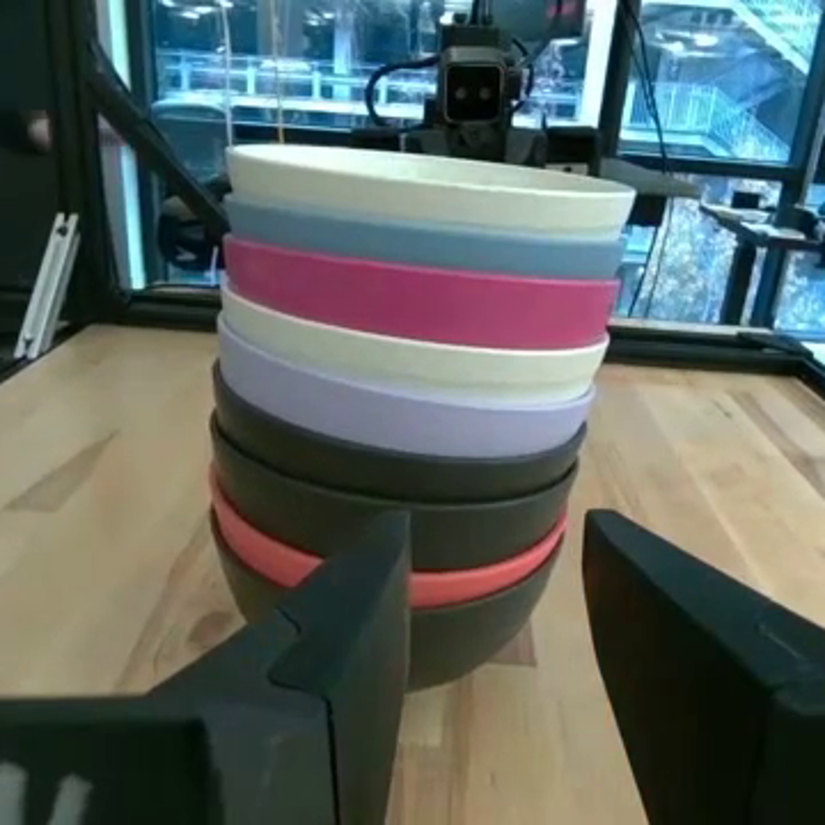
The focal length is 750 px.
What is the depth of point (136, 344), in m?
0.712
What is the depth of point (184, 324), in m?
0.770
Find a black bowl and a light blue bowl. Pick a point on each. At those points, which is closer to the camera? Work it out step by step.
Black bowl: pixel (308, 514), depth ≈ 24.1 cm
Light blue bowl: pixel (425, 244), depth ≈ 20.8 cm
Comparison: 20.8 < 24.1
Closer to the camera: light blue bowl
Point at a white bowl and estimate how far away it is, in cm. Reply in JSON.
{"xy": [358, 182], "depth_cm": 20.6}
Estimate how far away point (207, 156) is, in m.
3.571
